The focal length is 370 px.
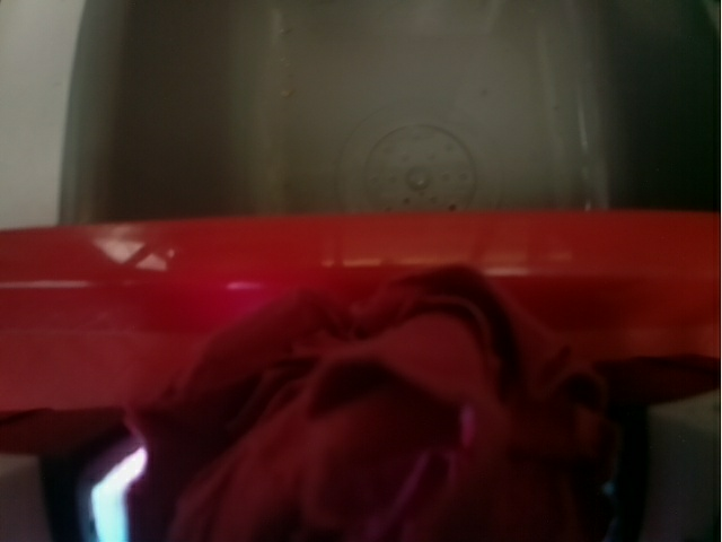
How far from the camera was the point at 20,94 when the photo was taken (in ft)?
0.26

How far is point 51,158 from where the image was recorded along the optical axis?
0.08m

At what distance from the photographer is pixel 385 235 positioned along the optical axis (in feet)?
0.17

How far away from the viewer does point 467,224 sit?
0.05 meters

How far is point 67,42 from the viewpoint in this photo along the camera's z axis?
0.08 meters

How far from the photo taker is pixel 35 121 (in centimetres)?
7.8

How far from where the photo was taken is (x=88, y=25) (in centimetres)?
7.9

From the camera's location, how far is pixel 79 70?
7.8cm
